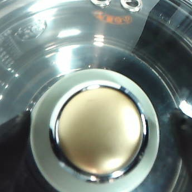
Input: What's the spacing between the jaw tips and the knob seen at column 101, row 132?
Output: My estimate: 17 millimetres.
